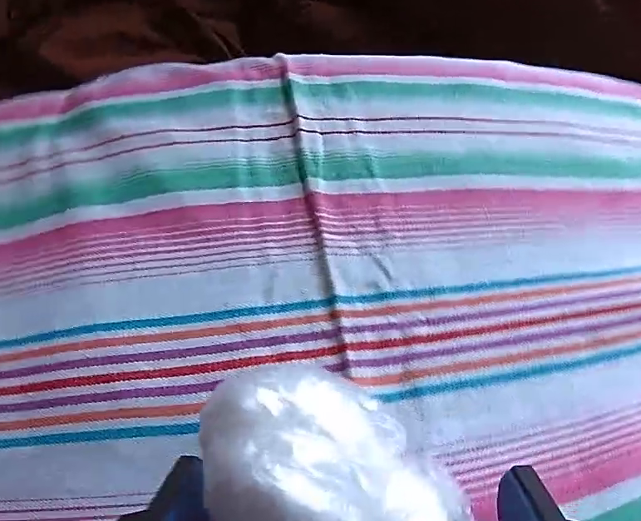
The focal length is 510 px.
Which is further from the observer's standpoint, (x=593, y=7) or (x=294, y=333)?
(x=593, y=7)

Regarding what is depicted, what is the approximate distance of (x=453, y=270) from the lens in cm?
15.8

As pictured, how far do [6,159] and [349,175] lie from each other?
136 millimetres

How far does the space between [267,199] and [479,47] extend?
26.6cm

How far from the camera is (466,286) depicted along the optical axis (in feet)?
0.507

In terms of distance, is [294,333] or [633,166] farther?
[633,166]

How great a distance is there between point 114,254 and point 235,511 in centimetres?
9.7

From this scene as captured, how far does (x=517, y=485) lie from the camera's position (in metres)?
0.094

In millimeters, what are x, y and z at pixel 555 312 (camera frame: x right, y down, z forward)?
(75, 15, 151)

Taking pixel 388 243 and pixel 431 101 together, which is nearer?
pixel 388 243

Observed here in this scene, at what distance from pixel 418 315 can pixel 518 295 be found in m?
0.036

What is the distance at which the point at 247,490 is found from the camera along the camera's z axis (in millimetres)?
79

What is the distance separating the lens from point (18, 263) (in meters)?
0.147

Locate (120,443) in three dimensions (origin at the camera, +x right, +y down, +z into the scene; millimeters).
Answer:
(-52, 45, 118)

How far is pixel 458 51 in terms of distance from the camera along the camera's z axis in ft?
1.202

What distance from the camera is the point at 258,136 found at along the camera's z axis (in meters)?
0.183

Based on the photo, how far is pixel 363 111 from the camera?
0.646 ft

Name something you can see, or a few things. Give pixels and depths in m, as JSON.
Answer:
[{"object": "striped worktop", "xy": [443, 219], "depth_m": 0.169}]
